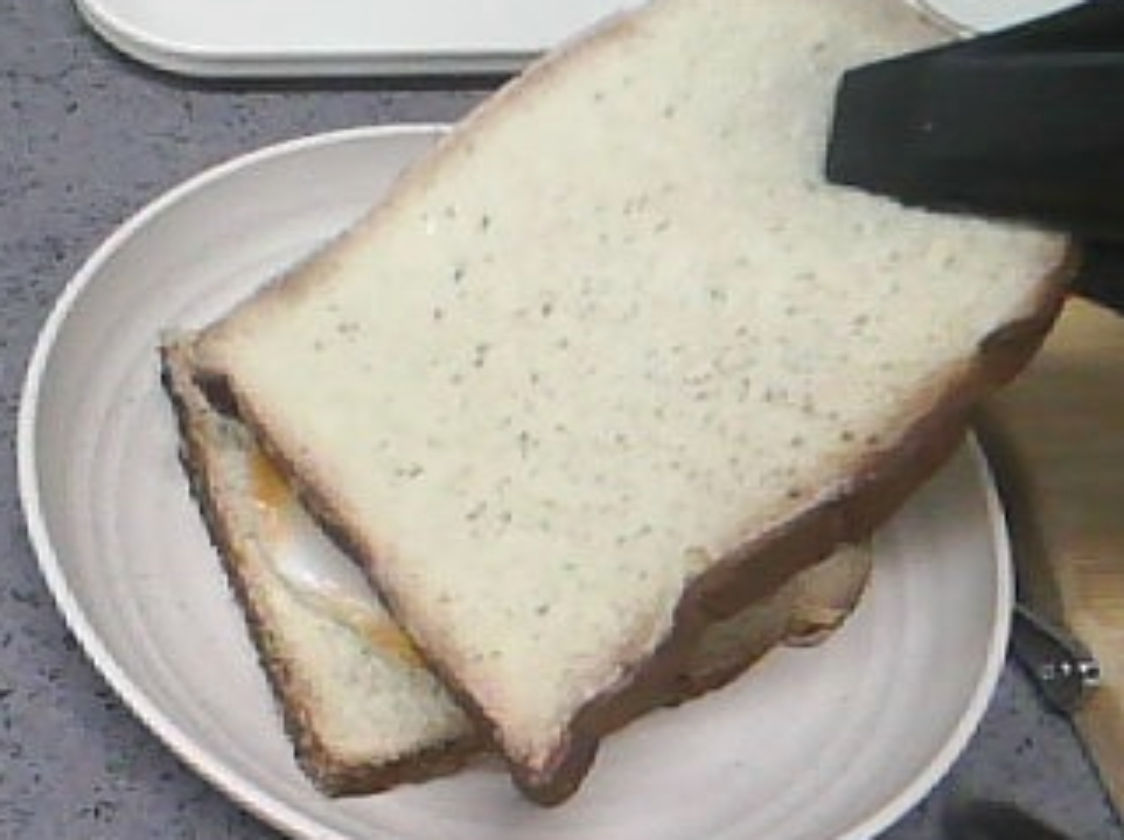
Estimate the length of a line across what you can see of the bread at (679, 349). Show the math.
Physical size ≈ 10.3 cm
Edge pixels: (481, 106), (837, 543)
Size in the image = sqrt((837 - 481)^2 + (543 - 106)^2) = 564 px
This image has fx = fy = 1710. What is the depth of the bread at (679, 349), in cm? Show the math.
Depth = focal length * physical size / size in the image = 1710 * 10.3 / 564 = 31.2 cm
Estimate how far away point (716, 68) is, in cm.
31.3
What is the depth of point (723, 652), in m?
0.33
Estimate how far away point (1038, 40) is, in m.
0.28
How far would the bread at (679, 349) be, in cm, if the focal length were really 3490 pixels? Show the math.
Depth = focal length * physical size / size in the image = 3490 * 10.3 / 564 = 63.7 cm
